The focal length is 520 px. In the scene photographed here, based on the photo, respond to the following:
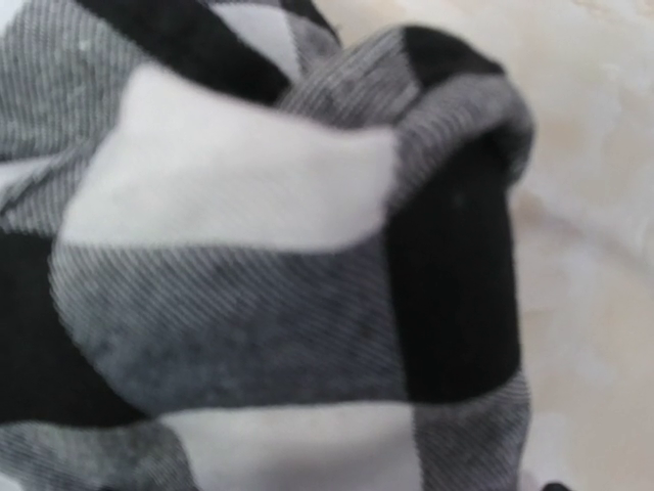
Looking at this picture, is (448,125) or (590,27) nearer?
(448,125)

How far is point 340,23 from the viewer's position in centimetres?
12.1

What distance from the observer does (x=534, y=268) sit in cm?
11.7

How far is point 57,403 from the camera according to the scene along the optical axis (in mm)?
65

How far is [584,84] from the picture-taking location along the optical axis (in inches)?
4.80

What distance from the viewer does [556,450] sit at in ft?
0.37

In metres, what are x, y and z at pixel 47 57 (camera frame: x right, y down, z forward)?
(-0.036, -0.025, 0.062)

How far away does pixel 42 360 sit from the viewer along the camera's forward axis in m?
0.06

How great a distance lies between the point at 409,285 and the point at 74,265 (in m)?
0.04

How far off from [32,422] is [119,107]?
0.05m

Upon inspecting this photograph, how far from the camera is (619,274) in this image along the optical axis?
118 mm

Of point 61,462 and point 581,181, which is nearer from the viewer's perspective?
point 61,462

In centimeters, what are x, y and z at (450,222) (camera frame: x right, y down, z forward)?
(1.6, -0.3, 6.2)

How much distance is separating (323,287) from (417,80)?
0.03 m

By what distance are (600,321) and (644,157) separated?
4.4 cm

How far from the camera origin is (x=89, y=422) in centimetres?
6.7

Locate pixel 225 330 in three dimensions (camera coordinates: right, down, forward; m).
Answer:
(-0.011, 0.010, 0.061)

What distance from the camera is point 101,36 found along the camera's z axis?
0.06m

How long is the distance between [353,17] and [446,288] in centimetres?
8.4

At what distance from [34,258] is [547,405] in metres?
0.11

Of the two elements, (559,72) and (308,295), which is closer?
(308,295)
